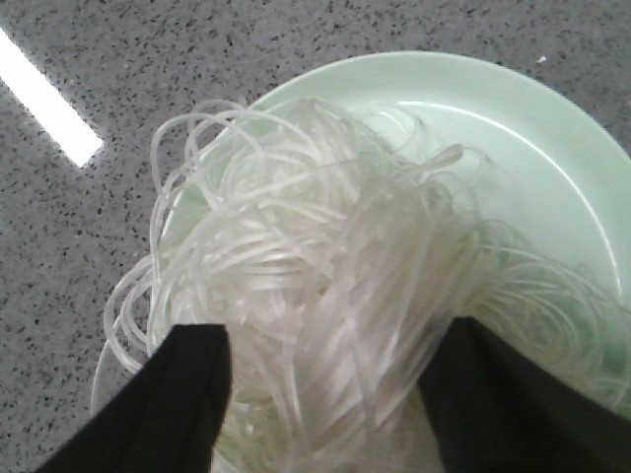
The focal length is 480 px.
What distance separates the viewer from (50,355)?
0.687ft

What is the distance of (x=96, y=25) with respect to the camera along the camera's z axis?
239mm

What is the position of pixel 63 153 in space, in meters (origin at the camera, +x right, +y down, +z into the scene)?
(-0.116, -0.034, 0.229)

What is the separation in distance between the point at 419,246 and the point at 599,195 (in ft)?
0.339

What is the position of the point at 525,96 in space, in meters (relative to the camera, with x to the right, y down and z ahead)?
(0.079, -0.048, 0.182)

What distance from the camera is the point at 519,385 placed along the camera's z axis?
0.081 metres

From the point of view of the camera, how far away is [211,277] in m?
0.139

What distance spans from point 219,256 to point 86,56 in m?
0.156

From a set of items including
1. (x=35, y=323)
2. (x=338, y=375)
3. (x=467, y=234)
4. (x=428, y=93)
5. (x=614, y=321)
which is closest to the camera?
(x=338, y=375)

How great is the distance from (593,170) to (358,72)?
95 mm

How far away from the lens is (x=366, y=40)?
208 mm

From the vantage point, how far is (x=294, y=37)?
0.713ft

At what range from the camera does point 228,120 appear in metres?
0.209

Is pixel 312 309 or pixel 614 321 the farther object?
pixel 614 321

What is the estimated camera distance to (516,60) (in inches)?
7.70

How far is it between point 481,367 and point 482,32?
155mm

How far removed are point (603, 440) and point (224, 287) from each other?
0.096 metres

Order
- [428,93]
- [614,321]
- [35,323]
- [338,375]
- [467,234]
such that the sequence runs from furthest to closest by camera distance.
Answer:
1. [35,323]
2. [428,93]
3. [614,321]
4. [467,234]
5. [338,375]

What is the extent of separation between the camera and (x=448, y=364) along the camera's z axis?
0.099 meters

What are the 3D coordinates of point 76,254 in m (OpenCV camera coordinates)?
(-0.105, 0.013, 0.217)

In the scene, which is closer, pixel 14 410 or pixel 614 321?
pixel 614 321

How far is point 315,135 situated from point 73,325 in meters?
0.136
